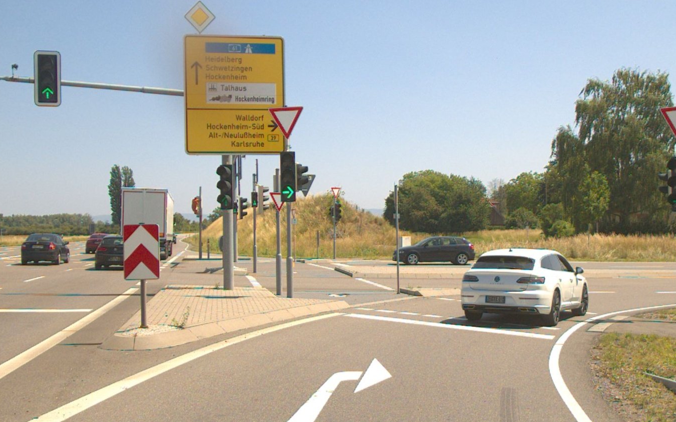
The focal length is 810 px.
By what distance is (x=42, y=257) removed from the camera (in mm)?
37211

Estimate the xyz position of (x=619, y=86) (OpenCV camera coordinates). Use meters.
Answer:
(26.31, -11.08, 75.11)

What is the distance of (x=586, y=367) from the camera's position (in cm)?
986

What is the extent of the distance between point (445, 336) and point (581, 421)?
637 cm

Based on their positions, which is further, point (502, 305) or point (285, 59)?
point (285, 59)

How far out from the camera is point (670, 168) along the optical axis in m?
73.7

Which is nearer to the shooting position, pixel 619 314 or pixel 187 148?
pixel 619 314

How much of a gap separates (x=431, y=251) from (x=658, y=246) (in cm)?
1798

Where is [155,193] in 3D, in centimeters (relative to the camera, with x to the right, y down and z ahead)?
(-1037, -92, 4590)

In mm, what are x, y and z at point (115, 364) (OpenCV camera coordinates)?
(-2639, 1744, 9577)

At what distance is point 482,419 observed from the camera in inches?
265

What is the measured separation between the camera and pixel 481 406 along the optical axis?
23.8ft

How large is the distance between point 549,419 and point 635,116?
74.3 meters

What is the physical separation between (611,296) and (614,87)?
55.6 metres

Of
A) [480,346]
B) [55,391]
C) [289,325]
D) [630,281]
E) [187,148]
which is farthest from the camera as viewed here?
[630,281]

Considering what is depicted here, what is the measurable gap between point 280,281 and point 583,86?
58.0 meters

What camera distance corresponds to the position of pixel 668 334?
13.9 m

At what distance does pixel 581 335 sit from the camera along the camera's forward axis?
13719mm

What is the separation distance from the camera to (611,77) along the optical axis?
247ft

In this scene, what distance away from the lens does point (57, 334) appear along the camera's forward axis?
12420mm

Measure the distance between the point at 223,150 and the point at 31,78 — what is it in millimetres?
5204

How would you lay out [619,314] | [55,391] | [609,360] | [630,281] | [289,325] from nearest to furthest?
[55,391]
[609,360]
[289,325]
[619,314]
[630,281]

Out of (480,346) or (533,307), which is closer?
(480,346)
